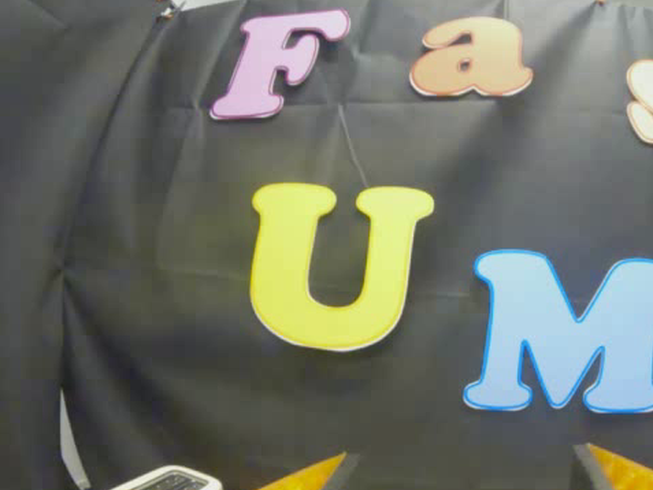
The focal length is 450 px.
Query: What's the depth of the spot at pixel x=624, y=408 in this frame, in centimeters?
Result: 57.1 cm.
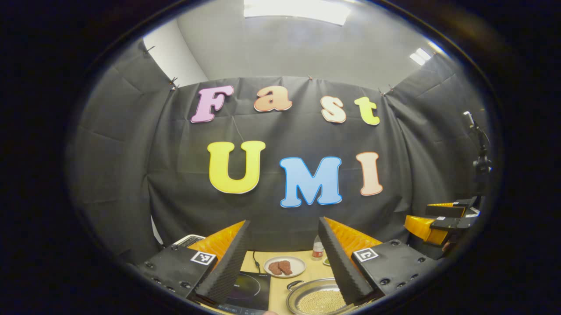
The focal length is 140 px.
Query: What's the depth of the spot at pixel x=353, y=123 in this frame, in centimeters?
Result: 84.4 cm.
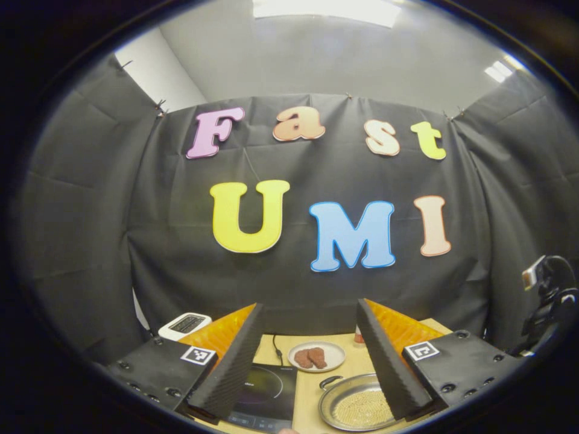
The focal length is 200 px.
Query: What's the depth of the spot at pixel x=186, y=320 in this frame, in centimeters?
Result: 56.1 cm.
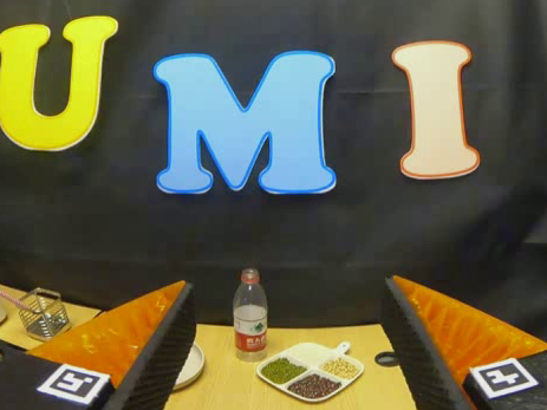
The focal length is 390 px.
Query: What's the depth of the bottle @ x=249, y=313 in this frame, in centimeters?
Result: 65.6 cm.
